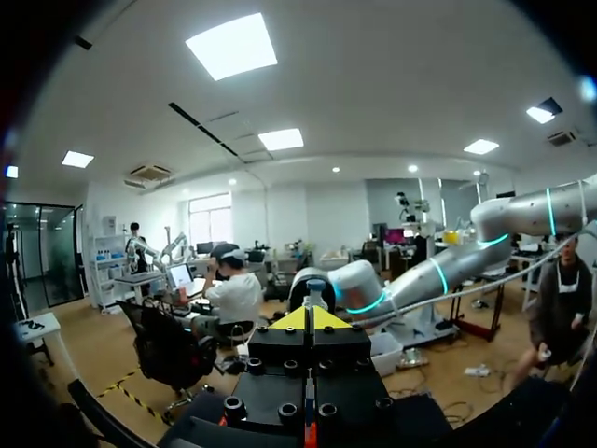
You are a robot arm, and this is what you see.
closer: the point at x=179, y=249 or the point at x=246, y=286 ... the point at x=246, y=286
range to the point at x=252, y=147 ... 9.3 feet
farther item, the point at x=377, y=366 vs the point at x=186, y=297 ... the point at x=186, y=297
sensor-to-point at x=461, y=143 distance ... 8.2 feet
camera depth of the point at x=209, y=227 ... 17.1 feet
